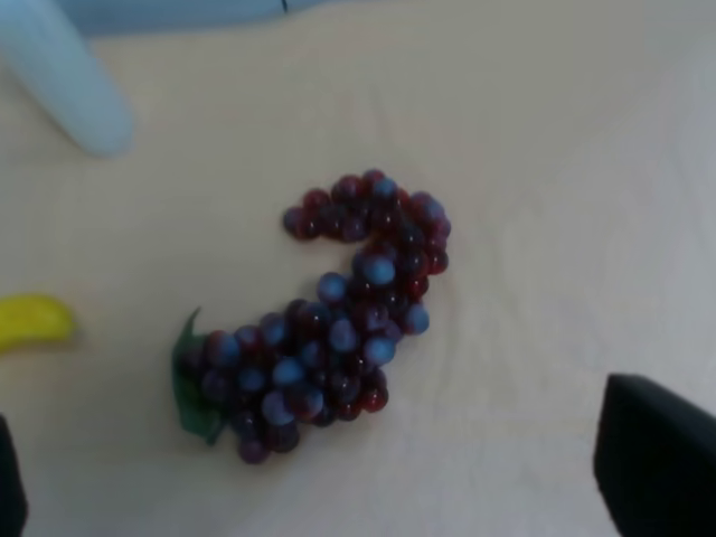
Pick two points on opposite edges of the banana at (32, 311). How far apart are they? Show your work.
True size ≈ 3.0 cm
Edges: (30, 295), (38, 341)
Size in the image = √((38 − 30)² + (341 − 295)²) = 47 px
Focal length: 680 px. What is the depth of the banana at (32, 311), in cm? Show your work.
Distance from the camera = focal length × true size / size in the image = 680 × 3.0 / 47 = 43.4 cm
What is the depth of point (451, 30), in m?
0.514
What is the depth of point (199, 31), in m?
0.551
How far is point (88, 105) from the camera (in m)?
0.476
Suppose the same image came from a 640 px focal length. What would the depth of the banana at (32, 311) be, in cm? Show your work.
Distance from the camera = focal length × true size / size in the image = 640 × 3.0 / 47 = 40.9 cm
